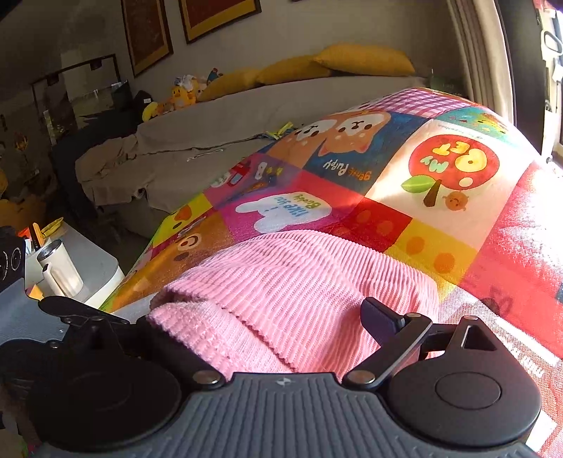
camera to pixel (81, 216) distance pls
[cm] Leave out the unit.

168.6

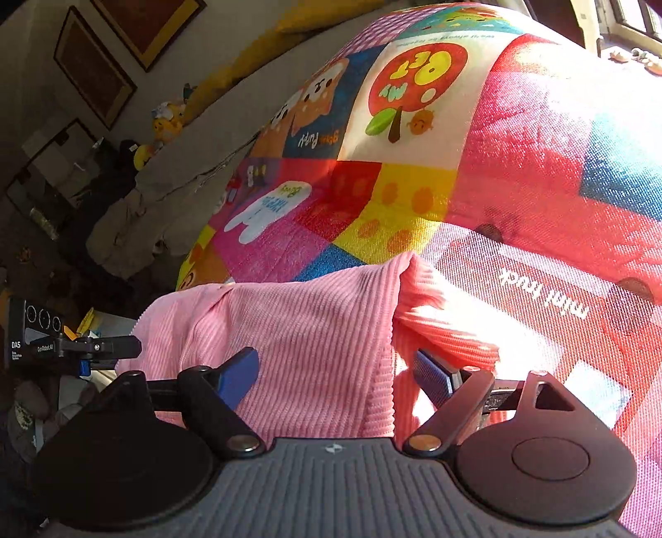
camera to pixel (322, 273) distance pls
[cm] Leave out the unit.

27.1

